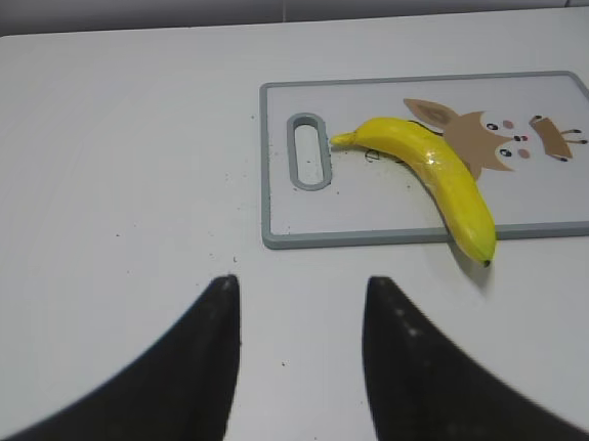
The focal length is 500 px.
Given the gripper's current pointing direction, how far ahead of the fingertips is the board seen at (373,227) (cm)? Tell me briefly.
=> 29.7 centimetres in the pointing direction.
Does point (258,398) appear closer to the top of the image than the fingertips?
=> No.
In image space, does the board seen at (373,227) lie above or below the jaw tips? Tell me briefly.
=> The board seen at (373,227) appears above the jaw tips in the frame.
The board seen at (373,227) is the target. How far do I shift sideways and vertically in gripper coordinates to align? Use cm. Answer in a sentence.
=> Shift 6.9 centimetres right and 12.3 centimetres down.
